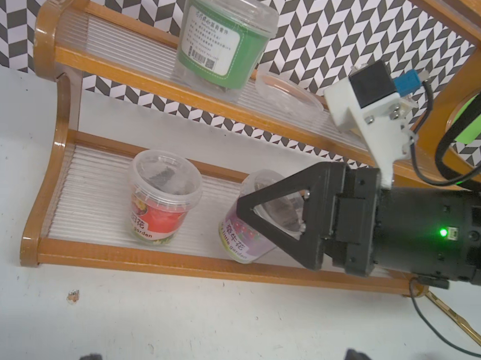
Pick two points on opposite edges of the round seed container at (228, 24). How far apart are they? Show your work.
Real size: about 6.6 cm
Opposite edges: (182, 22), (259, 60)
Size in pixels = sqrt((259 - 182)^2 + (60 - 22)^2) = 86 px
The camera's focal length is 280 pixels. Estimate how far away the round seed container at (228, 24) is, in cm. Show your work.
Depth = focal length * real size / size in pixels = 280 * 6.6 / 86 = 21.5 cm
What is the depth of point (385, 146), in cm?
23.3
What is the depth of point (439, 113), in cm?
41.8
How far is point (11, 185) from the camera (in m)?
0.294
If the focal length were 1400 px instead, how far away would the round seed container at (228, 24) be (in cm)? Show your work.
Depth = focal length * real size / size in pixels = 1400 * 6.6 / 86 = 107.4 cm
